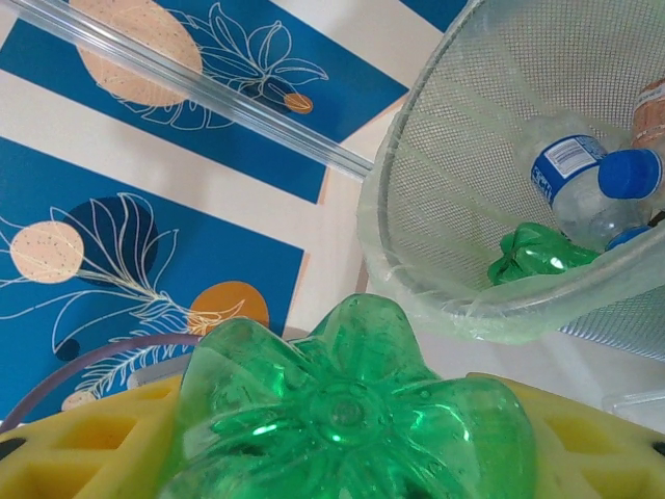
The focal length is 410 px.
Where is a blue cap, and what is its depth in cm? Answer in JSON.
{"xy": [629, 174], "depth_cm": 24.1}
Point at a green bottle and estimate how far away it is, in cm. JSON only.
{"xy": [338, 413], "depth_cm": 6.6}
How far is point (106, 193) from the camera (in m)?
0.713
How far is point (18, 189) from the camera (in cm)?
65.3
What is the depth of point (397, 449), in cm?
6.3
